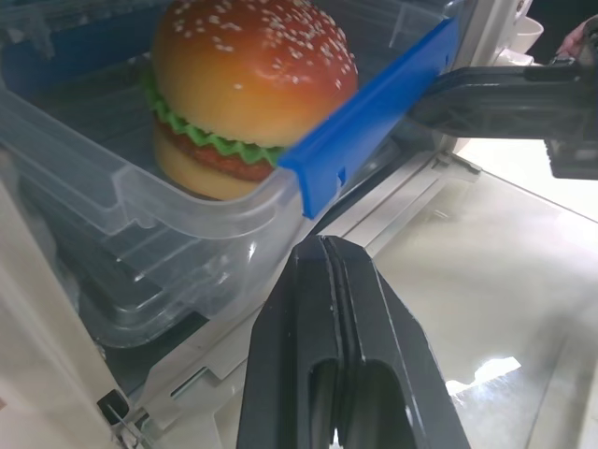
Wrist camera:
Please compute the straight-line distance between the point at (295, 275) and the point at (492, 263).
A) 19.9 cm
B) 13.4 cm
A
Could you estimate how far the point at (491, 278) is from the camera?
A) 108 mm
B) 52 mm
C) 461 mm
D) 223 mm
D
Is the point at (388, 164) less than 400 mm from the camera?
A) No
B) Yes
B
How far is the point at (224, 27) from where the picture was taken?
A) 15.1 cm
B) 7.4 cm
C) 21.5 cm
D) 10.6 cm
A
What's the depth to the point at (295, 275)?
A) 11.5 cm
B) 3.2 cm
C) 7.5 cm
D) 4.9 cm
C
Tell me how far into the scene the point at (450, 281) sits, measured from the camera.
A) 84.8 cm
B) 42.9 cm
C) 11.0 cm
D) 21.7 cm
D
